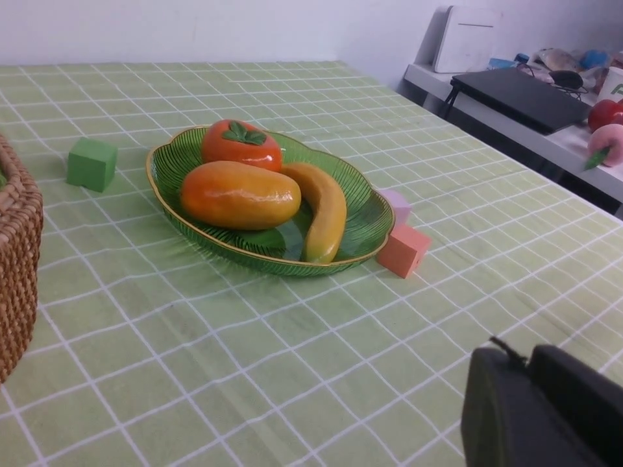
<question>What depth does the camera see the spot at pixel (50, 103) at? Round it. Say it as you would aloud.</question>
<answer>Seventy centimetres.</answer>
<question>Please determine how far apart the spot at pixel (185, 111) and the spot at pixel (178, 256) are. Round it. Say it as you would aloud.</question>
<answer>Thirty-one centimetres.</answer>
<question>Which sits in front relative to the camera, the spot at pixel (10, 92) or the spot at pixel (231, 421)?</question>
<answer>The spot at pixel (231, 421).</answer>
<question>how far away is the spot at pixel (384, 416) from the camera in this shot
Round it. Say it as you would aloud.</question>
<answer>Forty-four centimetres.</answer>
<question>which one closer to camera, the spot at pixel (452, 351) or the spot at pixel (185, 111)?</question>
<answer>The spot at pixel (452, 351).</answer>
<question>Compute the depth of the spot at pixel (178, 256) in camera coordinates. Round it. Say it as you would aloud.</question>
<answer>Fifty-three centimetres.</answer>
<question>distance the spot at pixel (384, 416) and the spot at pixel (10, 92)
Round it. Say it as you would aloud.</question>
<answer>Fifty-seven centimetres.</answer>
